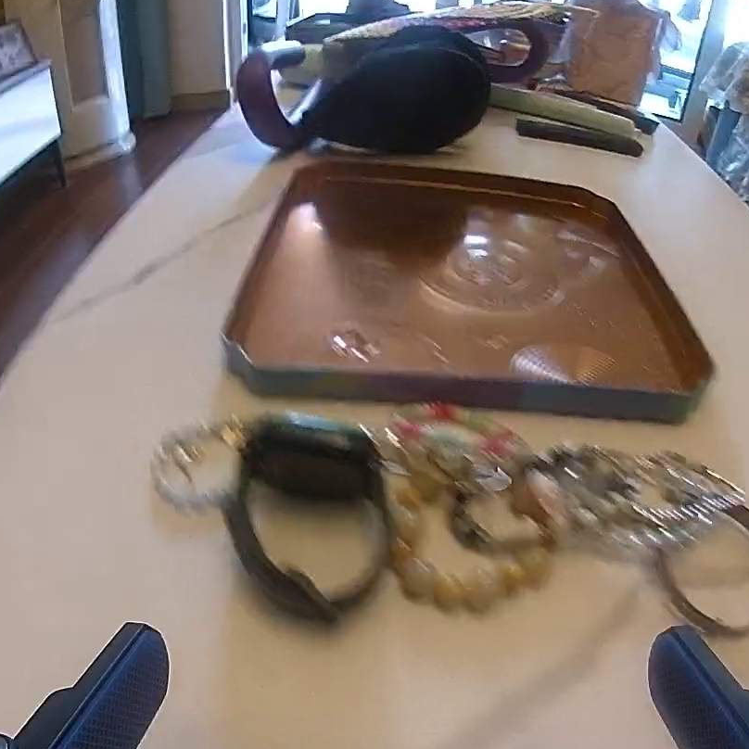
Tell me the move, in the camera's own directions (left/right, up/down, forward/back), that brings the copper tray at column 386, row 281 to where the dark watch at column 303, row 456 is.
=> left 24 mm, down 102 mm, back 122 mm
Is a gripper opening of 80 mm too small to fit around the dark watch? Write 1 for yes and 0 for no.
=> 0
